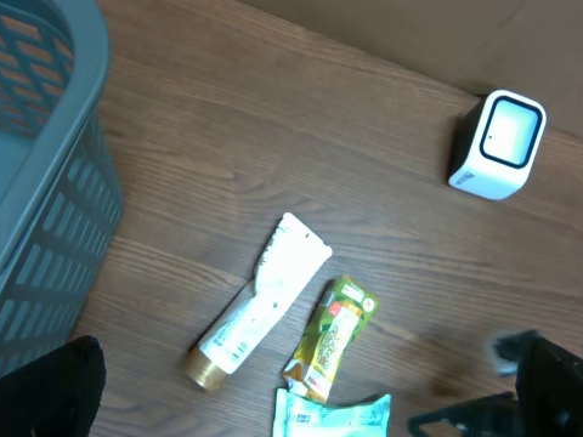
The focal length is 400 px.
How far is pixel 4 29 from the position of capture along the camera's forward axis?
0.272m

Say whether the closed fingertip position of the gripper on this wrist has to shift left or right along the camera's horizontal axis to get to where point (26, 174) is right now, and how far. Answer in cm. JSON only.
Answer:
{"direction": "left", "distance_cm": 13.3}

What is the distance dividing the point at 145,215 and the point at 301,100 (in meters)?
0.259

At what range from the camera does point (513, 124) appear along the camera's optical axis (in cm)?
50.0

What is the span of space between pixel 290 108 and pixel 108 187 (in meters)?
0.274

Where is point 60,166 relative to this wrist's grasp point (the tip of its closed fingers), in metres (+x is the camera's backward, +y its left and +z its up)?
(-0.113, 0.122, 0.061)

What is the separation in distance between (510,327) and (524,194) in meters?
0.196

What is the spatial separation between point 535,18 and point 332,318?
17.01 inches

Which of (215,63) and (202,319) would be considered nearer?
(202,319)

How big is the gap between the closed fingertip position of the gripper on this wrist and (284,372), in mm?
378

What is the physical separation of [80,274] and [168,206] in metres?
0.139

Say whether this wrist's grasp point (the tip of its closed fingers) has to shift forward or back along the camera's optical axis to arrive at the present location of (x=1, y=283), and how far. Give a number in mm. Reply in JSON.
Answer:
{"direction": "forward", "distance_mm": 95}

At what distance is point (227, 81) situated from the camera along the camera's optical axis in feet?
1.763

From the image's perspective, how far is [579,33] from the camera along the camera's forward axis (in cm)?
46.0

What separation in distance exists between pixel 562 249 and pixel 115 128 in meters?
0.637

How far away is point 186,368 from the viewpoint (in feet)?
1.338

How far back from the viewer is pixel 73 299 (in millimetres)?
369

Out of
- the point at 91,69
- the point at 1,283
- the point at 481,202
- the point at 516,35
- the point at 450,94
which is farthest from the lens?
the point at 450,94

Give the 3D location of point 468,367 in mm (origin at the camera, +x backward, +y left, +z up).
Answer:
(-493, -225, -190)

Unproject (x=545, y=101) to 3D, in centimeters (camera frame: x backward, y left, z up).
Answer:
(-57.0, -37.8, 17.4)

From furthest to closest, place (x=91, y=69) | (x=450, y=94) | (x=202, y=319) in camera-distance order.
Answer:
(x=450, y=94) > (x=202, y=319) > (x=91, y=69)

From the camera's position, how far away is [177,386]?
1.427ft

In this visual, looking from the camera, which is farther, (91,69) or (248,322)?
(248,322)

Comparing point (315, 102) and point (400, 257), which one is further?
point (315, 102)

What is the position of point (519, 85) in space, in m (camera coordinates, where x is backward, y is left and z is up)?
(-0.560, -0.332, 0.194)

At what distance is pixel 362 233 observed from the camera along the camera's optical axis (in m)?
0.515

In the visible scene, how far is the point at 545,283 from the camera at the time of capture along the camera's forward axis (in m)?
0.540
